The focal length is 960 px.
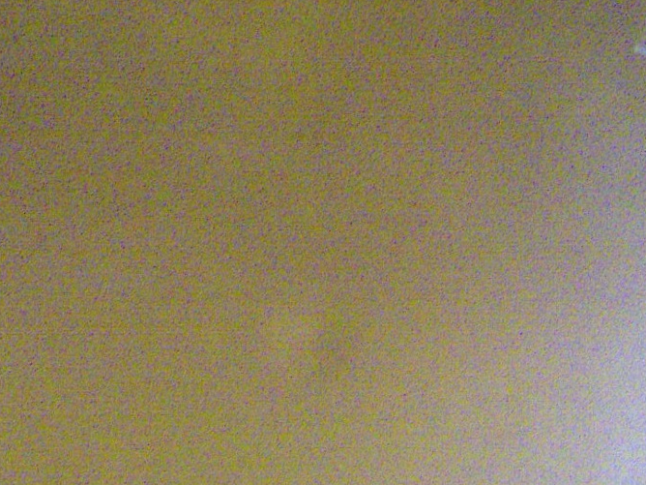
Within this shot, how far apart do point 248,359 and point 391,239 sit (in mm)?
759

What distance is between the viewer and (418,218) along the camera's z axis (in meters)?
3.65

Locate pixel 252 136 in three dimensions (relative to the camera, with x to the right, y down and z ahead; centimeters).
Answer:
(-22, -33, 322)

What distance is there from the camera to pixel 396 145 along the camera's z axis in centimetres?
361

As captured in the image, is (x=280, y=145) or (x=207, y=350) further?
(x=280, y=145)

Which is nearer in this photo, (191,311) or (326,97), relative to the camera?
(191,311)

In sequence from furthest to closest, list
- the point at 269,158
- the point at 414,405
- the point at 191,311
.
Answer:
the point at 414,405, the point at 269,158, the point at 191,311

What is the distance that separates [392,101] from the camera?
3609mm

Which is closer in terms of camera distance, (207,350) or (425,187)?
(207,350)

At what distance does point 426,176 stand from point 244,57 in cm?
87

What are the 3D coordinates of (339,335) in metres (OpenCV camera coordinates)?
(0.07, 0.32, 3.38)

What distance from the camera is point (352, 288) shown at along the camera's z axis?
11.4 feet

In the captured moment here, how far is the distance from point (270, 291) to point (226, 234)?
0.24m

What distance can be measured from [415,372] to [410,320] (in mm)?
186

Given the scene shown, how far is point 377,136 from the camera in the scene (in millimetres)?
3563

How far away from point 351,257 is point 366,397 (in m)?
0.49

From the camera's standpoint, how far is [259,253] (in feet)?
10.6

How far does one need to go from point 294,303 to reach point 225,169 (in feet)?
1.63

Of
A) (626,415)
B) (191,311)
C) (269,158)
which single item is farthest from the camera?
(626,415)

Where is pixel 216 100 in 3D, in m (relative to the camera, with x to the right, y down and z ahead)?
(-0.34, -0.43, 3.15)

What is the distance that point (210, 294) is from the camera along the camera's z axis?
10.1 ft

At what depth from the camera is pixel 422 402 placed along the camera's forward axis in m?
3.53

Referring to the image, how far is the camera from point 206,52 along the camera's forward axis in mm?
3107
